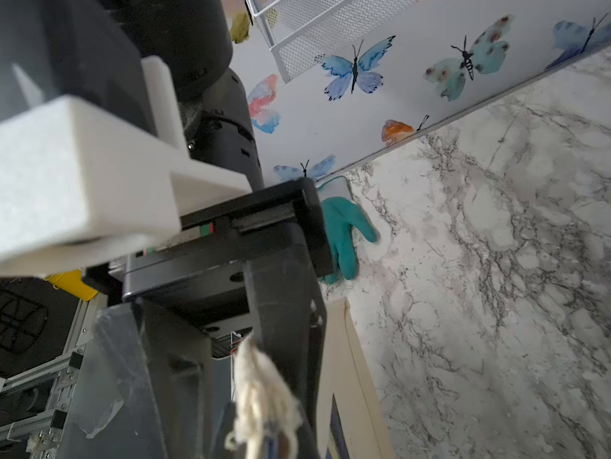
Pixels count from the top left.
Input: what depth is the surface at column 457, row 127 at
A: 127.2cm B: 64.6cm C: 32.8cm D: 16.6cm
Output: B
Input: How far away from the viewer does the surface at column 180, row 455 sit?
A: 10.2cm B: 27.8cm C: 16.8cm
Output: A
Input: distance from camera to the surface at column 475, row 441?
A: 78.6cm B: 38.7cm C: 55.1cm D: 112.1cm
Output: B
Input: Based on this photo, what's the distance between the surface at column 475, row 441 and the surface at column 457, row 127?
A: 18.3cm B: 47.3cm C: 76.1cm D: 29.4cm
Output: B
